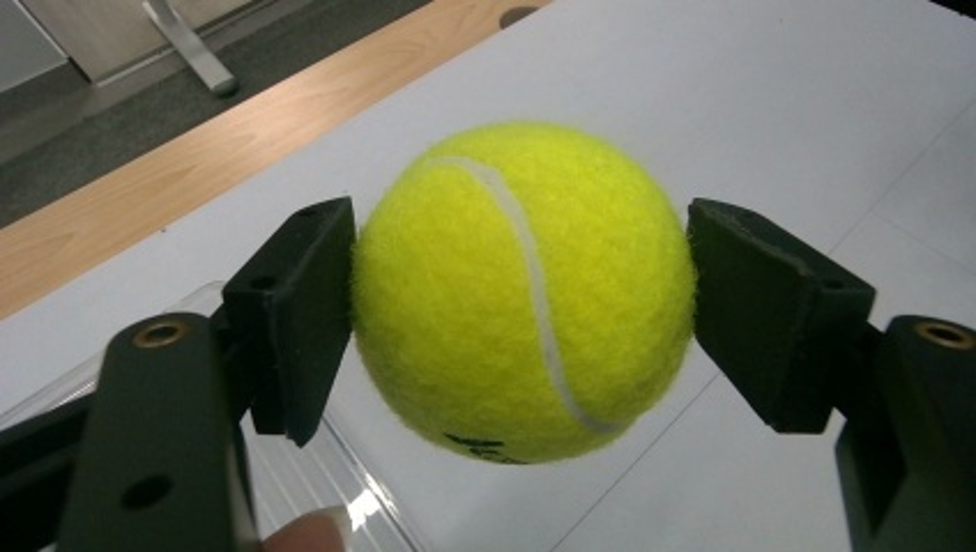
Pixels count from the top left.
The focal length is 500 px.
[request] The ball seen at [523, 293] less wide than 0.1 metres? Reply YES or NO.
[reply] YES
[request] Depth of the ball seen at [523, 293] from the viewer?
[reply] 0.064 metres
